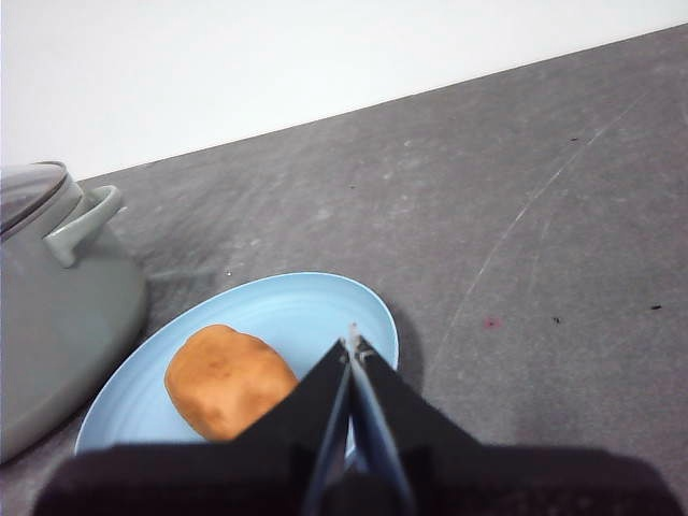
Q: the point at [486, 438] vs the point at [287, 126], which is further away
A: point at [287, 126]
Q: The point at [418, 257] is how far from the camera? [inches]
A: 15.0
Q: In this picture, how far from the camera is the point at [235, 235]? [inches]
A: 20.2
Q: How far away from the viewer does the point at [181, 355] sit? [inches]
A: 10.9
